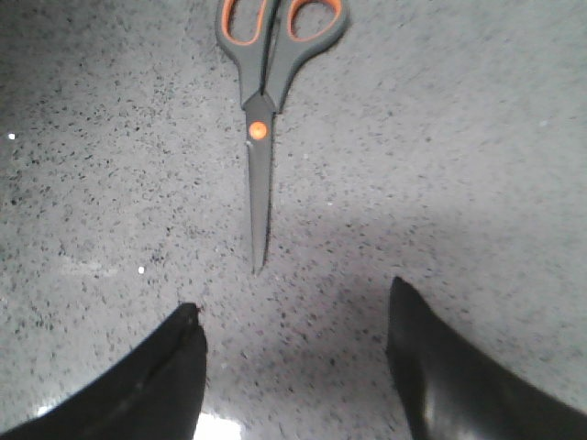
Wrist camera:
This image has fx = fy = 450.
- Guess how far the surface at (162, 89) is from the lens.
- 0.266 m
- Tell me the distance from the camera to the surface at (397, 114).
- 0.271 m
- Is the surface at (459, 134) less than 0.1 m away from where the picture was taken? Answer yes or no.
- no
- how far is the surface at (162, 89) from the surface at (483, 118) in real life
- 0.192 m
